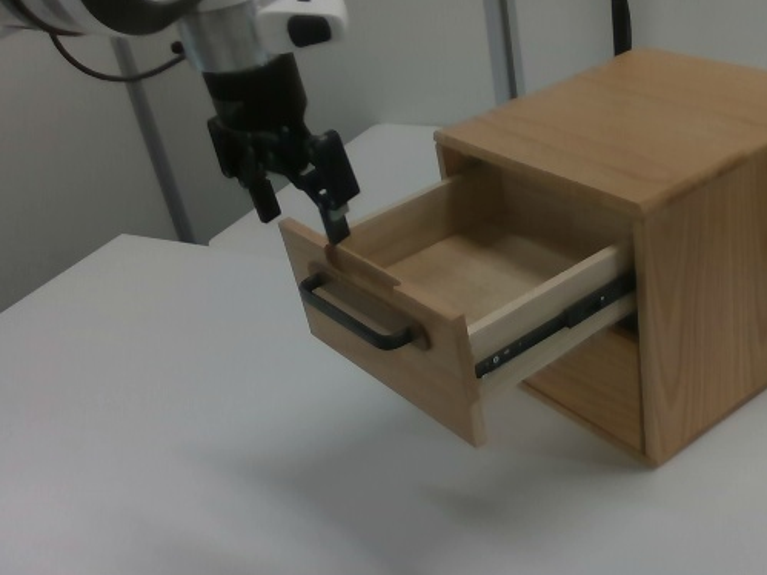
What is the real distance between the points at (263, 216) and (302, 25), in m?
0.211
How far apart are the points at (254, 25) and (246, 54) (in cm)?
2.3
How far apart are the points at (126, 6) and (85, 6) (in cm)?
2.5
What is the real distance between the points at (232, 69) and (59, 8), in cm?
14.1
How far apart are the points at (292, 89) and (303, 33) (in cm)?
5.4
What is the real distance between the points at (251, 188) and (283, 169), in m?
0.082
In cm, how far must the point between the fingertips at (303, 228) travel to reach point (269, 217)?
4.3
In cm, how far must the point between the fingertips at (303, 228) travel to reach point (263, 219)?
4.4
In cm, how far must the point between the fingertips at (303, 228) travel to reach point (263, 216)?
4.5
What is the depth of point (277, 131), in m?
0.769
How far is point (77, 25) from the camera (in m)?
0.629
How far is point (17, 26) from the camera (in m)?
0.672
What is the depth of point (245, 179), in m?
0.843
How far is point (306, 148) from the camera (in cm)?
77.1
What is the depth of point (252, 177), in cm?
83.8
